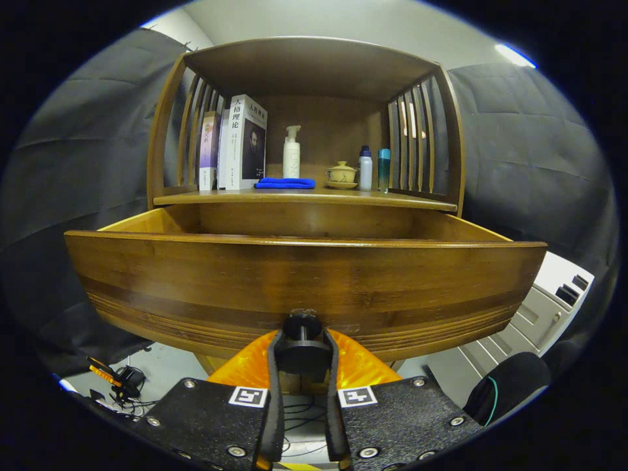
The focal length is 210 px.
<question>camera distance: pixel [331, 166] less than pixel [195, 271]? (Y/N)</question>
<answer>N</answer>
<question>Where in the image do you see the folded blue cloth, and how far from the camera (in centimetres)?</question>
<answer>[284, 184], 48.7 centimeters</answer>
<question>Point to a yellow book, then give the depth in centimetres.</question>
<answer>I can't spot any yellow book.</answer>
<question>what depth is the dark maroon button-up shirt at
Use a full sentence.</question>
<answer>No dark maroon button-up shirt in view, so I can't say.</answer>
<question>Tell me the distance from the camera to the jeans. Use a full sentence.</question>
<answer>I can't see the jeans here.</answer>
